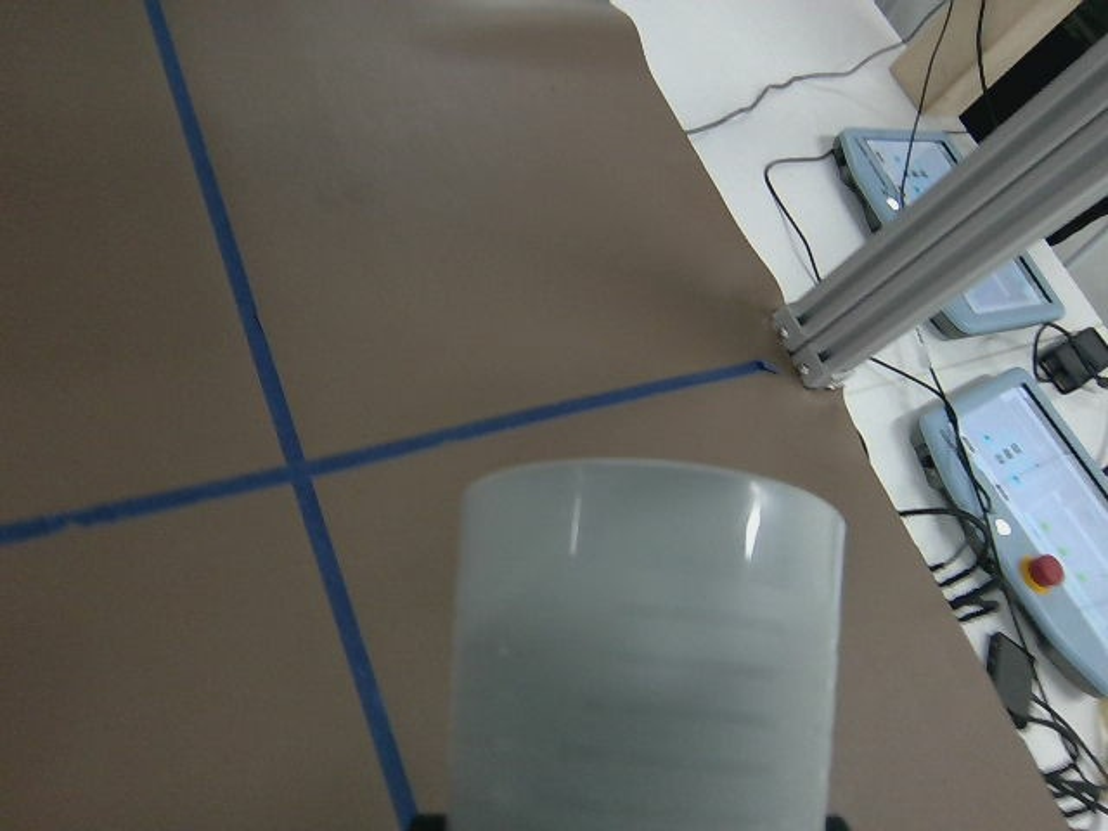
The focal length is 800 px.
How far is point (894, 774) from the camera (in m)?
0.48
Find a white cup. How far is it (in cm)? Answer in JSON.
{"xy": [648, 622], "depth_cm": 11.4}
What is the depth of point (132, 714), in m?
0.34
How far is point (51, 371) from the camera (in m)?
0.39
